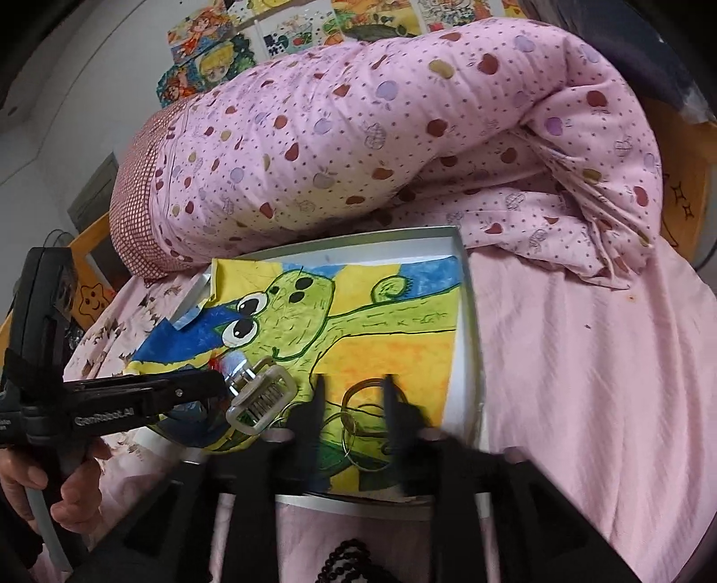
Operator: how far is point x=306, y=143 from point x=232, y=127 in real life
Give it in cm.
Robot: Measured in 3D, the distance from point x=232, y=127 to point x=306, y=143 is 15.1 cm.
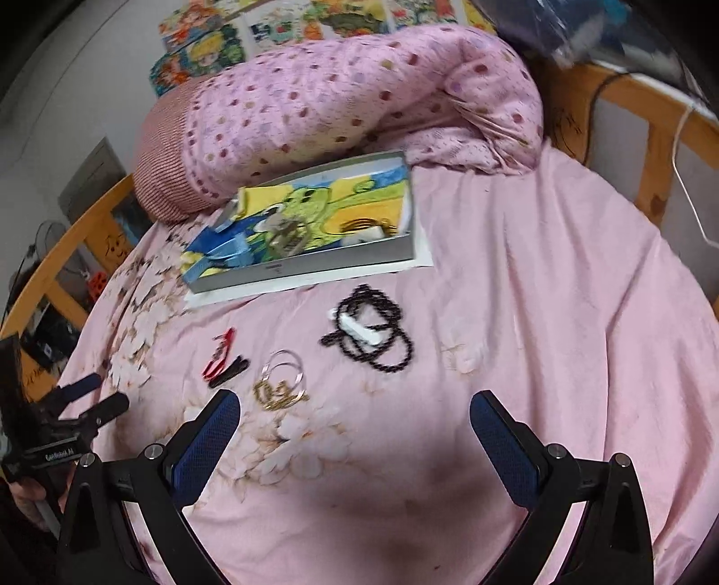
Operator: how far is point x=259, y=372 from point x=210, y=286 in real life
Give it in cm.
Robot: Measured in 3D, the distance from point x=210, y=286 to point x=259, y=372 is 19.0 cm.
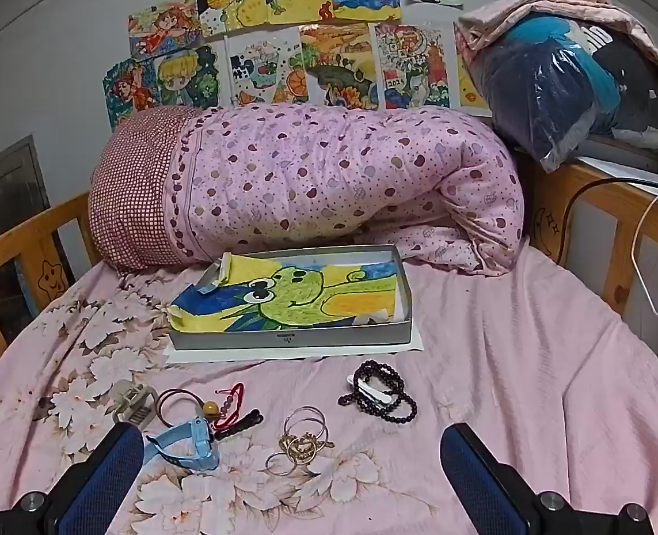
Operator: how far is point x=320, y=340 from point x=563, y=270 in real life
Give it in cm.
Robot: Measured in 3D, the distance from point x=563, y=270 to point x=320, y=340 is 46.0 cm.
